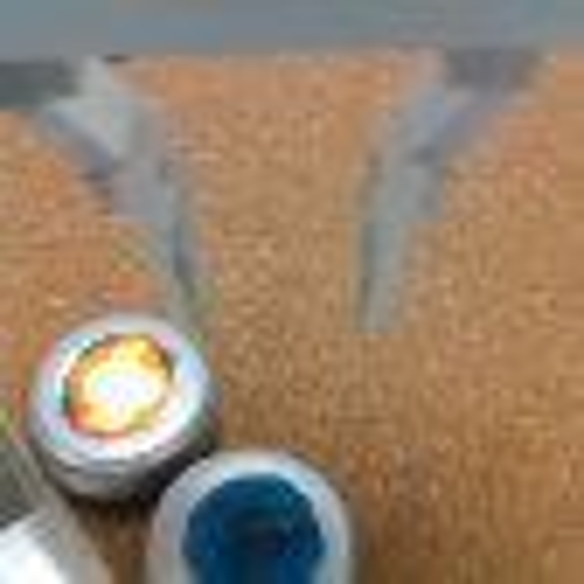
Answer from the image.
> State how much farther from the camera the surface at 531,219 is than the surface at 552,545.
10.1 cm
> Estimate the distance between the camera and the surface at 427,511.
28.5 cm
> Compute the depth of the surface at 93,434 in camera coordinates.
25.6 cm
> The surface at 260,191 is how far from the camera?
38.5 cm
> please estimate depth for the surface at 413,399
31.4 cm
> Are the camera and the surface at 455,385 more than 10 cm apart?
yes
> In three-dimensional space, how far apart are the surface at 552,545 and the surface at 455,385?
7.3 cm
